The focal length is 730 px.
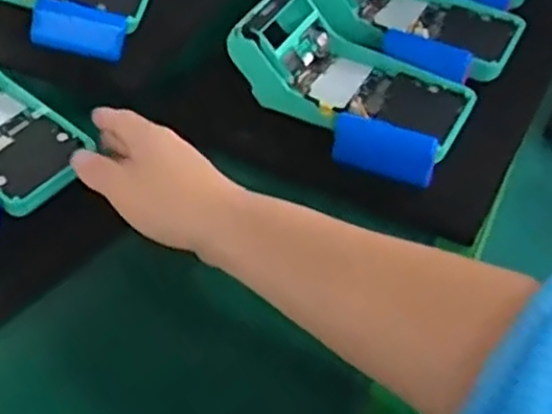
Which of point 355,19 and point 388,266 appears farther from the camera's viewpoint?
point 355,19

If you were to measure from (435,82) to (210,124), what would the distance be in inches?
6.63

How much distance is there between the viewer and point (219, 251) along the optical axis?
39.2cm

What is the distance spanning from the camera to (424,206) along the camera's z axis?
47.5 centimetres

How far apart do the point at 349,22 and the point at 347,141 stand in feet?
0.41

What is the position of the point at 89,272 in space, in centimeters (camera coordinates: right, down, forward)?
(-12.3, 4.2, 48.3)

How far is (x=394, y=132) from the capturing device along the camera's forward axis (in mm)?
474

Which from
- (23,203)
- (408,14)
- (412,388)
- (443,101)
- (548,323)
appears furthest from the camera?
(408,14)

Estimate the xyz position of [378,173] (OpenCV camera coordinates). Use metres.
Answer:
(0.068, -0.023, 0.482)

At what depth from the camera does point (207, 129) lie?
1.747ft

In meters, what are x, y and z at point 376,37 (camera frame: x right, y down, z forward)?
(0.078, -0.131, 0.552)

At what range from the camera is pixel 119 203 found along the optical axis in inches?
16.22

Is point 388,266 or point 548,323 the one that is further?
point 388,266

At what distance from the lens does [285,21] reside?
0.55 m

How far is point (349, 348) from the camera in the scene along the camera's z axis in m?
0.36

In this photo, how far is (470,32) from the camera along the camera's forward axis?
57.7 cm

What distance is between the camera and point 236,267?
39.1cm

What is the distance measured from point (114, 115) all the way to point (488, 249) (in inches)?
10.19

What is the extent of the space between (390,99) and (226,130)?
12.2cm

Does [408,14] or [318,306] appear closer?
[318,306]

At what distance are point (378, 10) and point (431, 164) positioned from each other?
0.626ft

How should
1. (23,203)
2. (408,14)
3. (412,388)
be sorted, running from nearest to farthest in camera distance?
(412,388)
(23,203)
(408,14)

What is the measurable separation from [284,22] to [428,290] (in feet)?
0.93
